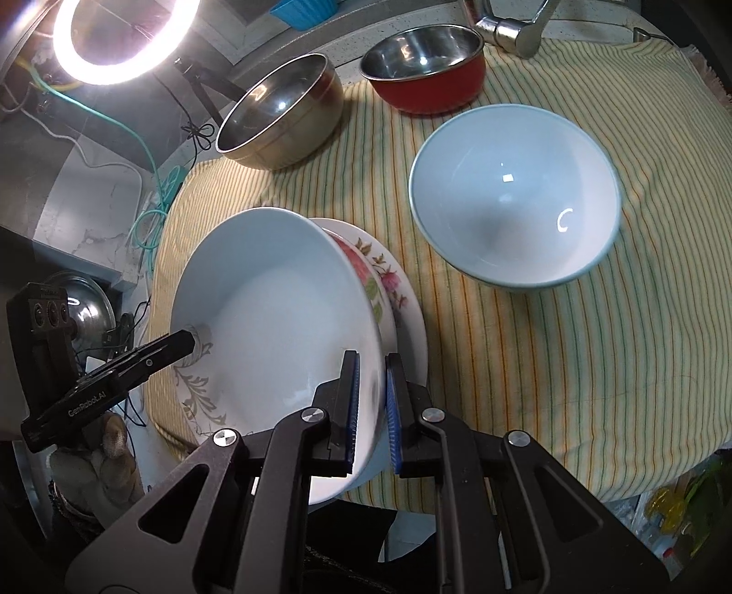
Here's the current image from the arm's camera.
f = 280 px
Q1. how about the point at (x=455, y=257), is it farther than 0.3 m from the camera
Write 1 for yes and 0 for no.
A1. 0

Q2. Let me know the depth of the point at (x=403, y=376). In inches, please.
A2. 3.9

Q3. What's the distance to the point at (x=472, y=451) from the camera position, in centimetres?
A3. 6.1

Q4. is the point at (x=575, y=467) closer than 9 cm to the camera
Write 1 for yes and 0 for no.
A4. 0

